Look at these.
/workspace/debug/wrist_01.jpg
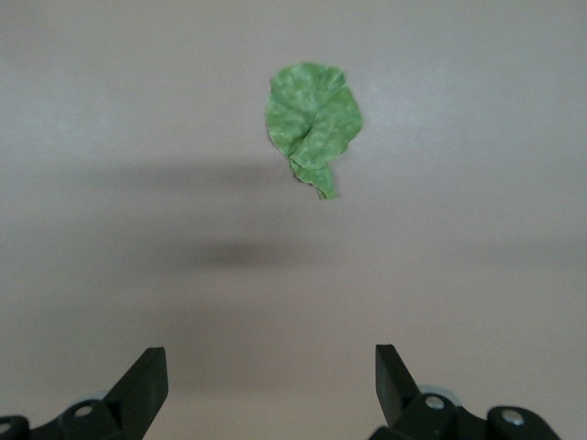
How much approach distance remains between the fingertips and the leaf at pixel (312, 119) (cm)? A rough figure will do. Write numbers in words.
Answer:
Twenty-four centimetres.
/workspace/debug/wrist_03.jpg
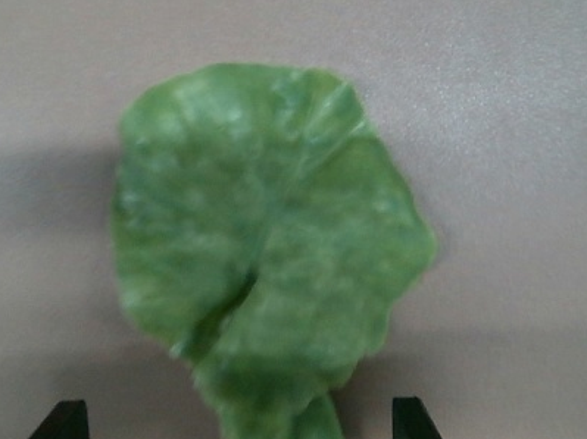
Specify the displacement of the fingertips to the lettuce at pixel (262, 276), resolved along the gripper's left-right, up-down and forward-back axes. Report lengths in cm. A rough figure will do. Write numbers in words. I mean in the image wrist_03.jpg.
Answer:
One centimetre right / three centimetres up / three centimetres forward.
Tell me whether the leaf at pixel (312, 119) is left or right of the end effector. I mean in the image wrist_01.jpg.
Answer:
Right.
